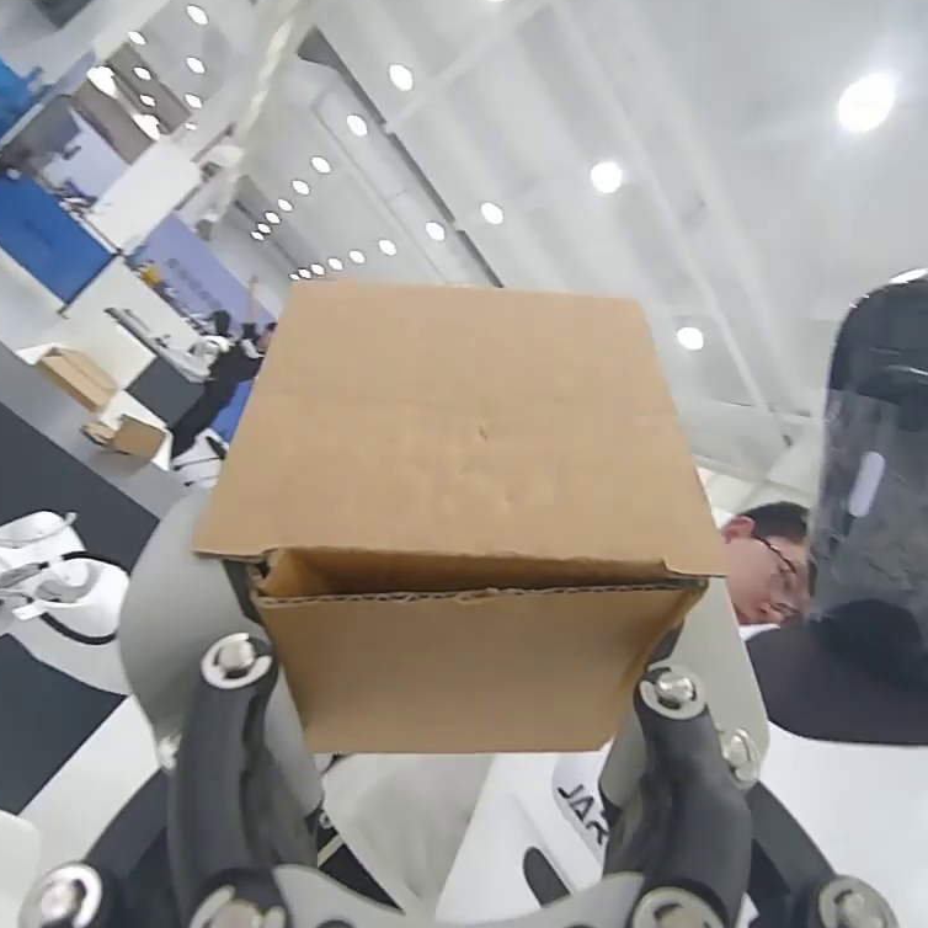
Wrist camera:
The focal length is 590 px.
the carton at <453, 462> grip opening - 0.084 m
